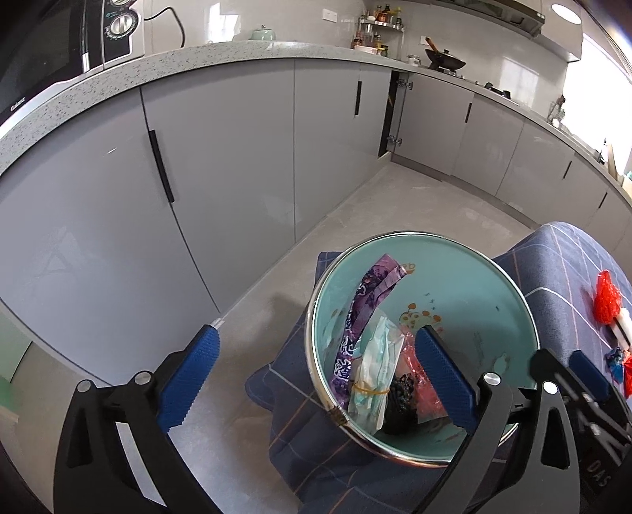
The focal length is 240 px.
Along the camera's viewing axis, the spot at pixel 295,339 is 14.9 inches out.
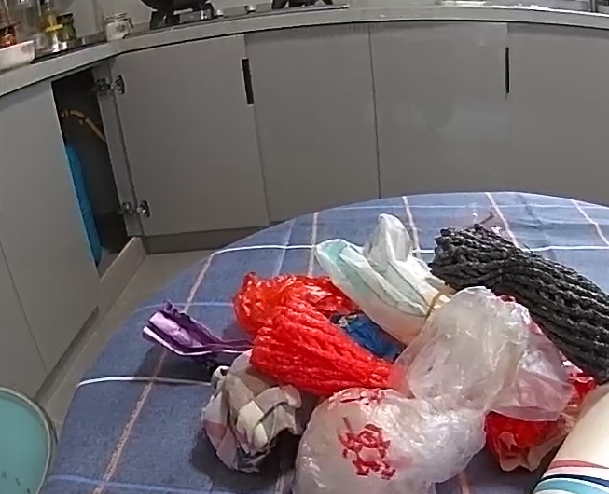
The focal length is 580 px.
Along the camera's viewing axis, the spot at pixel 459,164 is 73.0 inches out.
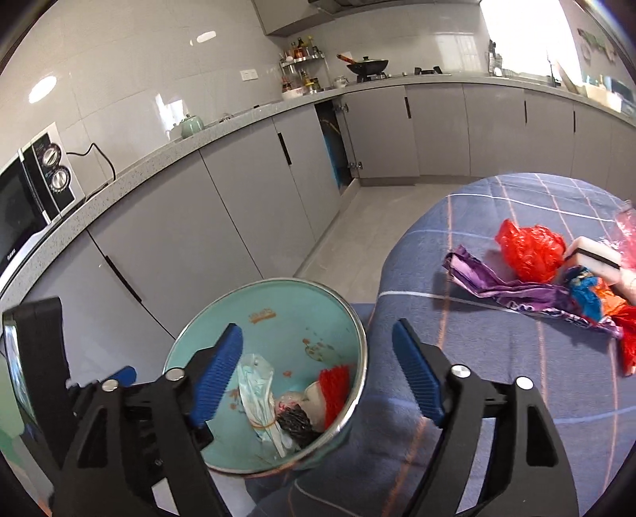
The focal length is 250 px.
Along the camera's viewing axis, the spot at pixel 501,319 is 5.8 inches out.
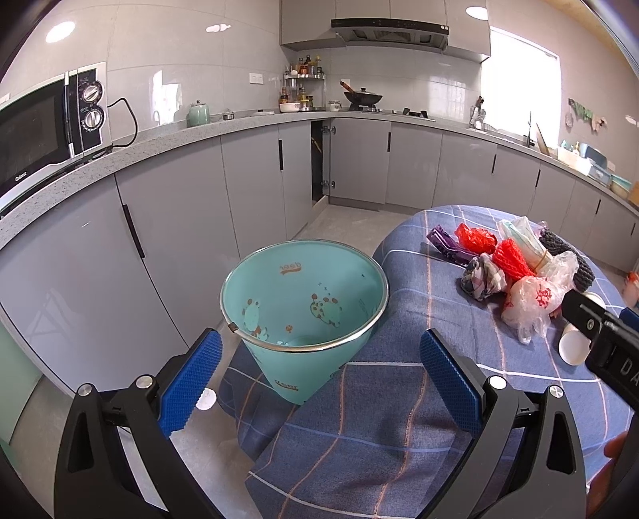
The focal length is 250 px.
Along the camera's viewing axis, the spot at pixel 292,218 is 55.0 inches out.
